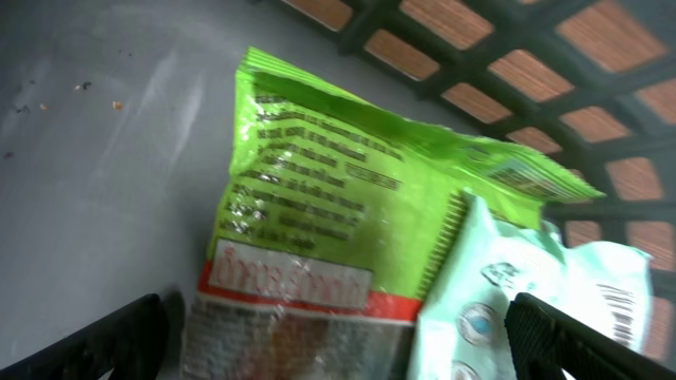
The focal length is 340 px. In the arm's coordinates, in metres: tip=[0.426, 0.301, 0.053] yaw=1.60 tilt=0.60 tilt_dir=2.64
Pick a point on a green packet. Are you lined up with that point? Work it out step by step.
Green packet: pixel (341, 211)
Spot straight below the gripper: (335, 312)
Error right in the picture ≈ -0.002 m
Error up in the picture ≈ 0.028 m
Picture right, in the arm's axes = (cos(yaw), sin(yaw)) = (cos(1.60), sin(1.60)) = (-0.029, 1.000)
Picture up, in the arm's axes = (-sin(yaw), cos(yaw)) = (-1.000, -0.029)
Move = error right × picture right + error up × picture up = -0.002 × (-0.029, 1.000) + 0.028 × (-1.000, -0.029) = (-0.028, -0.003) m
Target = tip + move = (0.426, 0.301) + (-0.028, -0.003) = (0.398, 0.298) m
Distance to move = √((-0.028)² + (-0.003)²) = 0.028 m
Lined up (within 0.02 m)? 0.028 ≥ 0.02, so no
